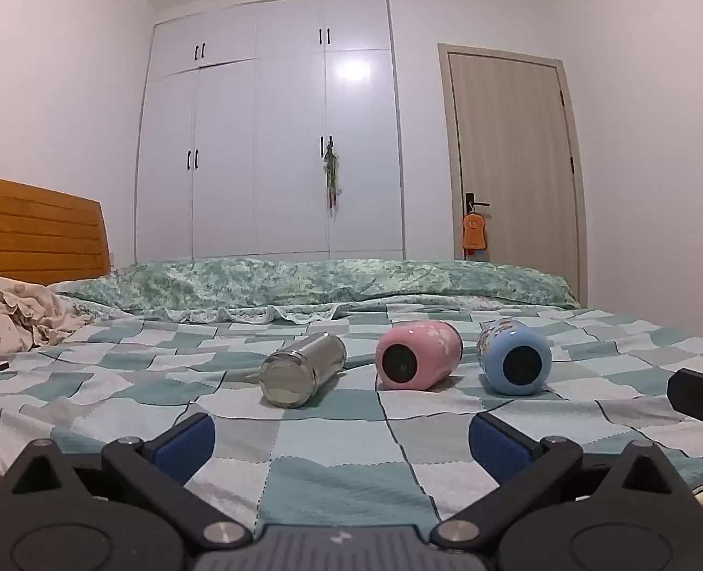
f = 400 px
Compute the depth difference, the surface at (x=397, y=173) minus the pink cup at (x=420, y=354). about 187.8 centimetres
Between the steel cup at (x=303, y=370) and the pink cup at (x=420, y=354), how far is it? about 13.2 centimetres
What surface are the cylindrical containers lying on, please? They are lying on a bed covered with a checked sheet.
Which is nearer to us in this shot, the steel cup at (x=303, y=370) or the bed at (x=345, y=474)? the bed
Depth to the blue cup at (x=515, y=357), please. about 41.3 centimetres
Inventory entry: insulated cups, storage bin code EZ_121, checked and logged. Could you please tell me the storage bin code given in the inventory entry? EZ_121
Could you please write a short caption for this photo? A robot gripper faces three cylindrical containers lying on their sides in a bedroom.
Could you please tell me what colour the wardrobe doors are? White
